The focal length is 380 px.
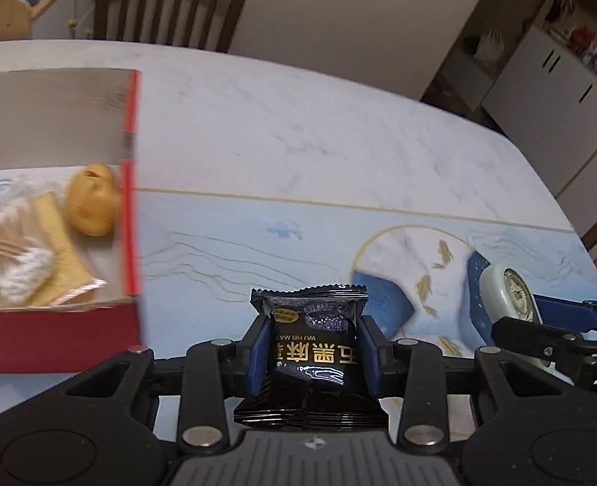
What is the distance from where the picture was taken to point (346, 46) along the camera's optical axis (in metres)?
1.213

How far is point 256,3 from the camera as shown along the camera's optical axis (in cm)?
102.4

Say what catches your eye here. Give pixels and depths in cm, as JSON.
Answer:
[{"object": "small black snack packet", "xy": [313, 352], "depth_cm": 13.6}, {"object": "table", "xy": [318, 140], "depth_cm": 47.1}, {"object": "red box", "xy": [28, 332], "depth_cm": 15.4}]

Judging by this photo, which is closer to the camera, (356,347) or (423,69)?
(356,347)

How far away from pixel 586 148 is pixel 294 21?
70.23 inches

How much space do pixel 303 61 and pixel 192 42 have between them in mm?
408

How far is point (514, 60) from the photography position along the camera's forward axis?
211.7 centimetres

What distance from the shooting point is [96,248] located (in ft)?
0.911

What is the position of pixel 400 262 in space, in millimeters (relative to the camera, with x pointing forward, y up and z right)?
(387, -20, 106)

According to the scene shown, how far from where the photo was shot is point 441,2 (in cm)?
110.2

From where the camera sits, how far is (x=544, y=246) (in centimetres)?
51.7

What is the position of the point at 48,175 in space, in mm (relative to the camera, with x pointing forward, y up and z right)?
(303, 63, -241)

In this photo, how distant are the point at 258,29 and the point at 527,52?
2011 millimetres

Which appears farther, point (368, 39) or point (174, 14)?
point (368, 39)

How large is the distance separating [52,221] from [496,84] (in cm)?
284.7

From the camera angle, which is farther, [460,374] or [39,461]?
[460,374]

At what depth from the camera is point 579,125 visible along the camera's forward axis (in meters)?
1.705

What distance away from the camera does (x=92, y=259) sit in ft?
0.892
